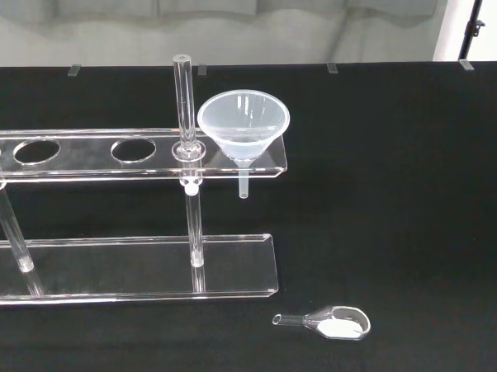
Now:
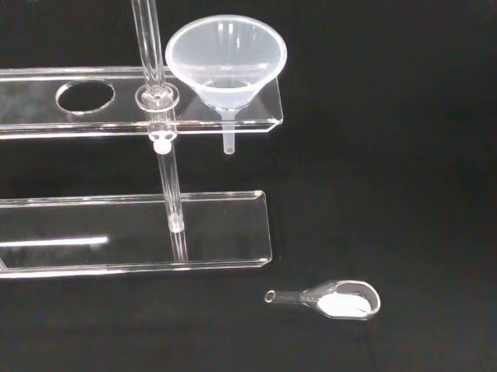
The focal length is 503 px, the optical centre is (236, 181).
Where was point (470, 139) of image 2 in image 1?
[449, 194]
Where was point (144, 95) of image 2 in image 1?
[178, 149]
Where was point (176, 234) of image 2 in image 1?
[196, 269]
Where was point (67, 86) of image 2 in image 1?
[119, 142]
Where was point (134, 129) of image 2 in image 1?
[171, 174]
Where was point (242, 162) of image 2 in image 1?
[252, 210]
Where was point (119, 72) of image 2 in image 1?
[159, 132]
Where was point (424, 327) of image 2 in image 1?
[408, 347]
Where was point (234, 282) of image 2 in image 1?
[246, 308]
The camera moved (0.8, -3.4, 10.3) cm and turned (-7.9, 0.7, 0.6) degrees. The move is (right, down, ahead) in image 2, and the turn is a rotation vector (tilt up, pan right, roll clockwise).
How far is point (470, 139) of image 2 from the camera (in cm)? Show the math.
Match in image 1: (449, 194)
Lens distortion: small
Without the rotation = (449, 194) rotated by (7.9, -0.7, -0.6) degrees = (443, 122)
Shift in x = 443 - 470 = -27 px
Pixels from centre = 443 - 236 = 207 px
Depth = (focal length × move right - pixels from centre × move ahead) / shift = (503 × 0.8 - 207 × 10.3) / (-27) = (402.4 - 2132.1) / (-27) = -1729.7 / (-27) = 64.1 cm
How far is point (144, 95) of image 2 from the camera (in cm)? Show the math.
Match in image 1: (178, 149)
Lens distortion: small
Without the rotation = (178, 149) rotated by (7.9, -0.7, -0.6) degrees = (170, 79)
Shift in x = 170 - 144 = 26 px
Pixels from centre = 170 - 236 = -66 px
Depth = (focal length × move right - pixels from centre × move ahead) / shift = (503 × 0.8 - (-66) × 10.3) / 26 = (402.4 - (-679.8)) / 26 = 1082.2 / 26 = 41.6 cm
